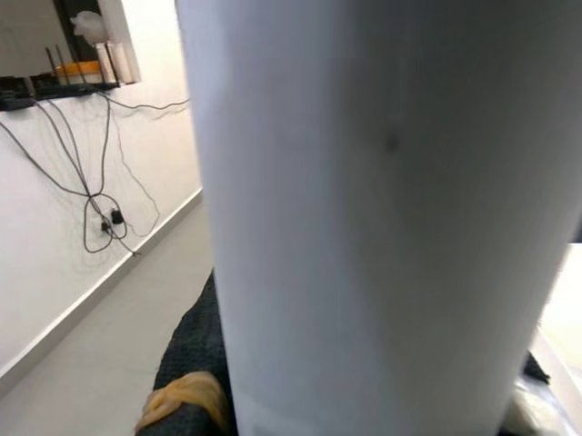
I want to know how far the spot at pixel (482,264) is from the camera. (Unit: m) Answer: 0.049 metres.
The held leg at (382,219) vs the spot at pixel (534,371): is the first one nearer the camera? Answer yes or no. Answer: Yes.
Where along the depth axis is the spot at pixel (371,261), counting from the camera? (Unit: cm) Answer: 4.9 centimetres.
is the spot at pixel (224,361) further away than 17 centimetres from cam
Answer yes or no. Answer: No.
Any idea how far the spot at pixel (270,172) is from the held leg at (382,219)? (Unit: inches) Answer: 0.6 inches.
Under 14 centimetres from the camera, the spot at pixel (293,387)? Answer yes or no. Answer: Yes.
